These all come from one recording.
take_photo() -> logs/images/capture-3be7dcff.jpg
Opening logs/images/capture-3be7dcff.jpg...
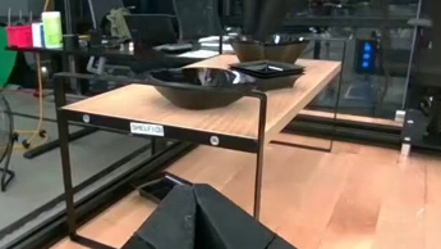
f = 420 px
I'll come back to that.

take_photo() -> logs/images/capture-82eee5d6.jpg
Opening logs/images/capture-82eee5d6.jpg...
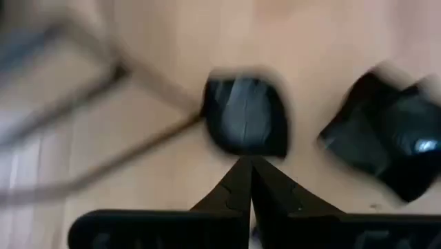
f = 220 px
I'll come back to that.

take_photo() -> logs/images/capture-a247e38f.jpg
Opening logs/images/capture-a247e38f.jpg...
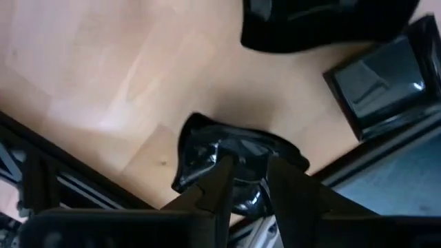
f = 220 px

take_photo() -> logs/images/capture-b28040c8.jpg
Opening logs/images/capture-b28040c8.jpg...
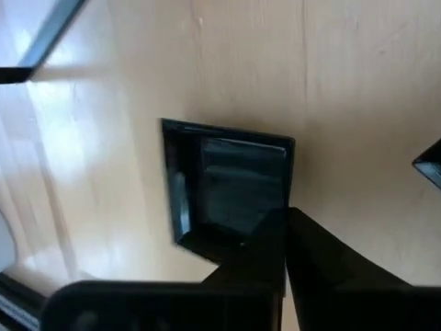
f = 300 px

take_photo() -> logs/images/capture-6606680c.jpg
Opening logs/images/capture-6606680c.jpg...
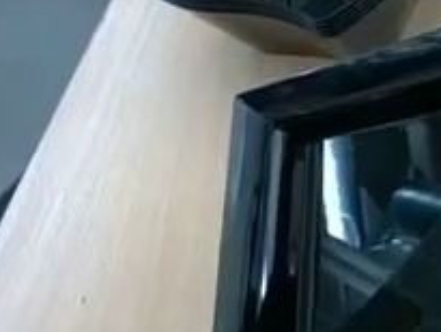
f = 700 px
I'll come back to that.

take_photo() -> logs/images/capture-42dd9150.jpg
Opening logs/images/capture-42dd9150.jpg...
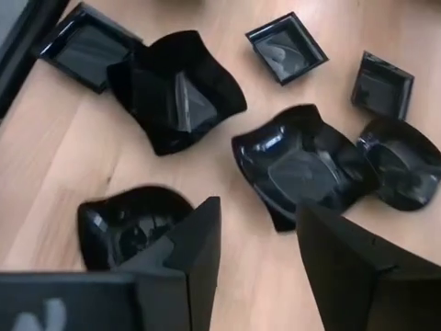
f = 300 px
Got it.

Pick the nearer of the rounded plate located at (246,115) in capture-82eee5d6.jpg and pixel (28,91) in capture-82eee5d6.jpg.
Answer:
The rounded plate located at (246,115) in capture-82eee5d6.jpg
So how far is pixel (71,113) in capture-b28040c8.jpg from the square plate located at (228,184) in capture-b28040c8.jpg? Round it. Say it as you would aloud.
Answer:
Twelve centimetres
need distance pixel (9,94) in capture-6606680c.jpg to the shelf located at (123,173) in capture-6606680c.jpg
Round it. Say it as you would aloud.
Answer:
Two hundred twenty-six centimetres
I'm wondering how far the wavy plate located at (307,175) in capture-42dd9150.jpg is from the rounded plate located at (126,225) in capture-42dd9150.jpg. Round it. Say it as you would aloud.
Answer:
Fifteen centimetres
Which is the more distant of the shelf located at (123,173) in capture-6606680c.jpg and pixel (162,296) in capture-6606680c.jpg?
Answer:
The shelf located at (123,173) in capture-6606680c.jpg
